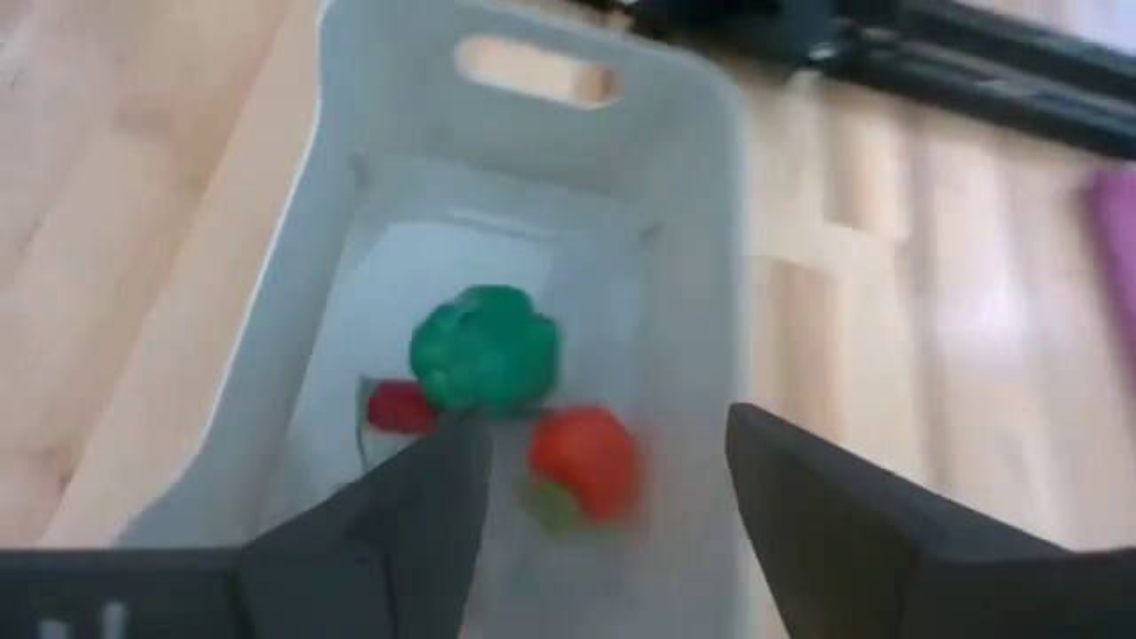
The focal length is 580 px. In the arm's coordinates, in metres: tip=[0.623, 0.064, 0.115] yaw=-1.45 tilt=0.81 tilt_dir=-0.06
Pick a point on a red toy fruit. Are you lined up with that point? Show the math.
Red toy fruit: pixel (586, 451)
Where the gripper would land if lowered vertically: (550, 487)
Gap right in the image ~ 0.010 m
Gap up in the image ~ 0.010 m
Image right, in the arm's axes = (cos(yaw), sin(yaw)) = (cos(-1.45), sin(-1.45)) = (0.121, -0.993)
Image up, in the arm's axes = (-sin(yaw), cos(yaw)) = (0.993, 0.121)
Move = gap right * image right + gap up * image up = 0.010 * (0.121, -0.993) + 0.010 * (0.993, 0.121) = (0.011, -0.009) m
New position = tip + move = (0.623, 0.064) + (0.011, -0.009) = (0.634, 0.055) m
Length of the move = sqrt(0.011**2 + (-0.009)**2) = 0.014 m
Lined up (within 0.02 m)? 0.014 < 0.02, so yes
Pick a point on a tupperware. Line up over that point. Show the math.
Tupperware: pixel (702, 213)
Where the gripper would land if lowered vertically: (550, 487)
Gap right in the image ~ 0.049 m
Gap up in the image ~ 0.092 m
Image right, in the arm's axes = (cos(yaw), sin(yaw)) = (cos(-1.45), sin(-1.45)) = (0.121, -0.993)
Image up, in the arm's axes = (-sin(yaw), cos(yaw)) = (0.993, 0.121)
Move = gap right * image right + gap up * image up = 0.049 * (0.121, -0.993) + 0.092 * (0.993, 0.121) = (0.097, -0.038) m
New position = tip + move = (0.623, 0.064) + (0.097, -0.038) = (0.720, 0.026) m
Length of the move = sqrt(0.097**2 + (-0.038)**2) = 0.104 m
Lined up to begin with (within 0.02 m)? 0.104 >= 0.02, so no
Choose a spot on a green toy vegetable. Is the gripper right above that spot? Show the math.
Green toy vegetable: pixel (483, 347)
Where the gripper would land if lowered vertically: (550, 487)
Gap right in the image ~ -0.025 m
Gap up in the image ~ 0.038 m
Image right, in the arm's axes = (cos(yaw), sin(yaw)) = (cos(-1.45), sin(-1.45)) = (0.121, -0.993)
Image up, in the arm's axes = (-sin(yaw), cos(yaw)) = (0.993, 0.121)
Move = gap right * image right + gap up * image up = -0.025 * (0.121, -0.993) + 0.038 * (0.993, 0.121) = (0.035, 0.029) m
New position = tip + move = (0.623, 0.064) + (0.035, 0.029) = (0.658, 0.093) m
Length of the move = sqrt(0.035**2 + 0.029**2) = 0.045 m
Lined up (within 0.02 m)? 0.045 >= 0.02, so no
